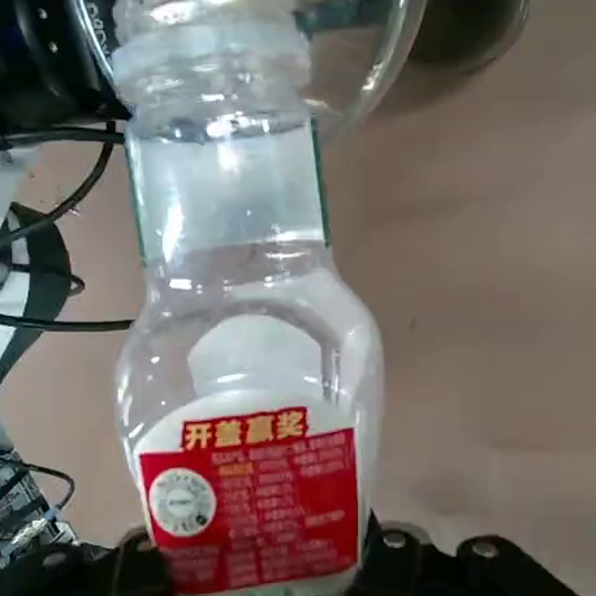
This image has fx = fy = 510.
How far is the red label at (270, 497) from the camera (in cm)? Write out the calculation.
Actual size ≈ 3.9 cm
Edge pixels: (150, 514), (357, 485)
Size in pixels = √((357 - 150)² + (514 - 485)²) = 209 px
Depth = focal length · actual size / size in pixels = 510 · 3.9 / 209 = 9.5 cm
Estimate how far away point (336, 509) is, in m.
0.096
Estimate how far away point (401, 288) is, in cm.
56.2
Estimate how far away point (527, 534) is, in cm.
62.9
